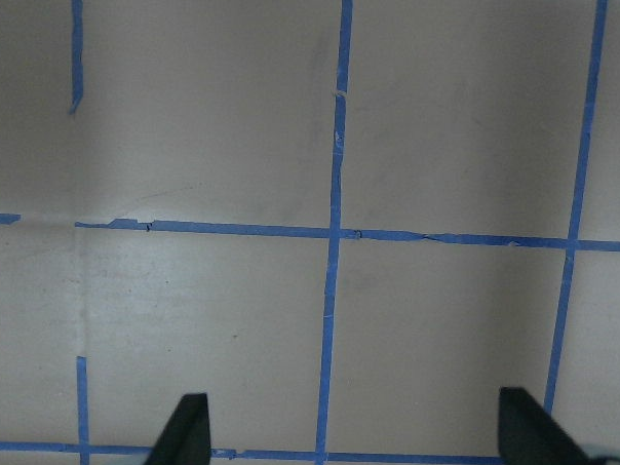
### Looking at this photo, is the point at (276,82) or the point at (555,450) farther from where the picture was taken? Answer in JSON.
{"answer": "point at (276,82)"}

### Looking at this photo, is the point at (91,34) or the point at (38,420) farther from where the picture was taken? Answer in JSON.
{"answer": "point at (38,420)"}

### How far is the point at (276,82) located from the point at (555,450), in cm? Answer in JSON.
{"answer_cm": 38.8}

